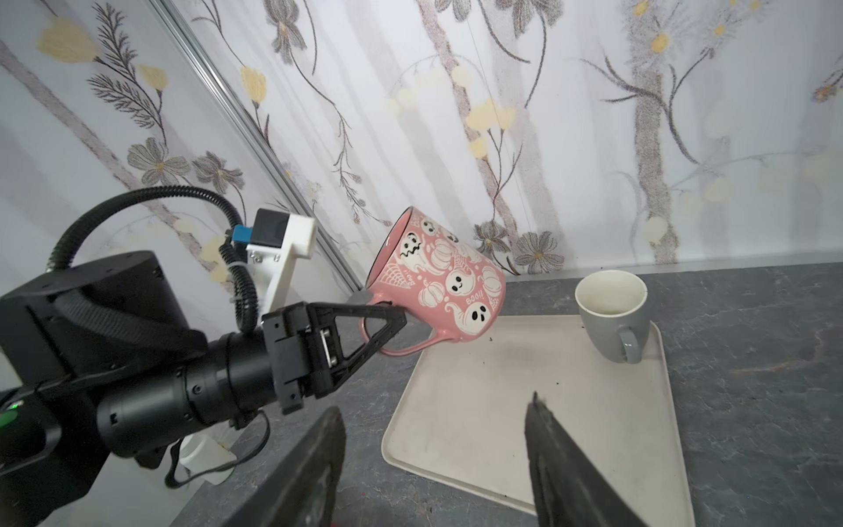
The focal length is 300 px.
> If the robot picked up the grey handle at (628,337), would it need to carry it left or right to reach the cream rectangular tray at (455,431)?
left
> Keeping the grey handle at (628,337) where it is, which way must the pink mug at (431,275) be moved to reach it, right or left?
right
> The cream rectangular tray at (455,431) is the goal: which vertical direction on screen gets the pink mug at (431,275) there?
down
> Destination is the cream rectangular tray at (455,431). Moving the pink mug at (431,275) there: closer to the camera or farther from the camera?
farther
